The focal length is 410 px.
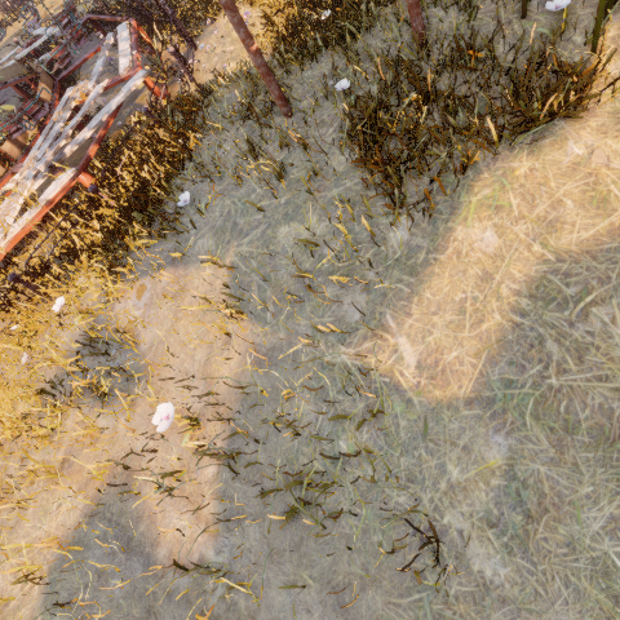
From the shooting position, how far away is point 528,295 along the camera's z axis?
3.62m

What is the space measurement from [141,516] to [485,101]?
244 inches

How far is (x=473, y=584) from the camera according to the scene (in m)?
3.05

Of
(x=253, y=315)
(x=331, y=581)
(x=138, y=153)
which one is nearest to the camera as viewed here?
(x=331, y=581)

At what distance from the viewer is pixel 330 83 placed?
6.10 meters

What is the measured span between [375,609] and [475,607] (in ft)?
2.61

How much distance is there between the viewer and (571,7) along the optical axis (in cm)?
477

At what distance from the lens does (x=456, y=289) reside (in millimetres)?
3949

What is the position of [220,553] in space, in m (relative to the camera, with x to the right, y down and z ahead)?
(-0.88, 2.43, 4.30)

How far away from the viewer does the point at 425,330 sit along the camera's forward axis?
396cm

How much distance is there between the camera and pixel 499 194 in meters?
4.11

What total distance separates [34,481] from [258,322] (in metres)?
3.67

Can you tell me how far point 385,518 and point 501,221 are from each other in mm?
2957

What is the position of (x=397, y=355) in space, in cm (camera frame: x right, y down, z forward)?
(86, 44, 401)

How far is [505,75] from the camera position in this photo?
15.3ft

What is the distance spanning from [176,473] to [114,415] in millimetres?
1477

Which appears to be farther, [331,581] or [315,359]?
[315,359]

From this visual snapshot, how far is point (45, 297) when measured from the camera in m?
7.79

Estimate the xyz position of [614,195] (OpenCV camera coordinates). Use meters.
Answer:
(2.81, -1.06, 3.61)

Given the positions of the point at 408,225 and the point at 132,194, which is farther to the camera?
the point at 132,194

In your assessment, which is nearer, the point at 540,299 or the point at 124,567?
the point at 540,299

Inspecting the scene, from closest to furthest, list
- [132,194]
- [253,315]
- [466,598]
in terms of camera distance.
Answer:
1. [466,598]
2. [253,315]
3. [132,194]

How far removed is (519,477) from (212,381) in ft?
11.4
